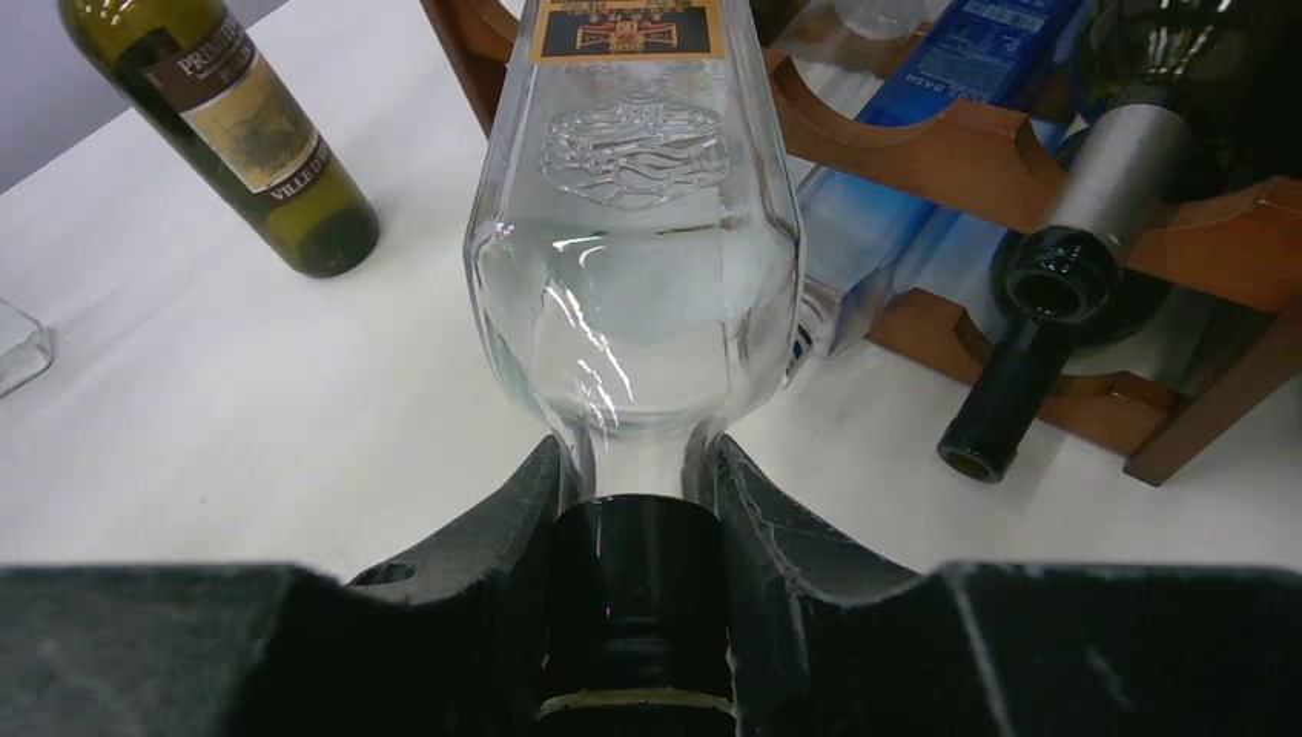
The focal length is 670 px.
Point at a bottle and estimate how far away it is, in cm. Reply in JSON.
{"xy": [169, 46], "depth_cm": 33.7}
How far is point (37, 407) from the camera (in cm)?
46.9
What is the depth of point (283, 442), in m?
0.41
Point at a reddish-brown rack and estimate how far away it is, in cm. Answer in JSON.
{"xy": [964, 160], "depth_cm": 23.9}
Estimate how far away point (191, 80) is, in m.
0.35
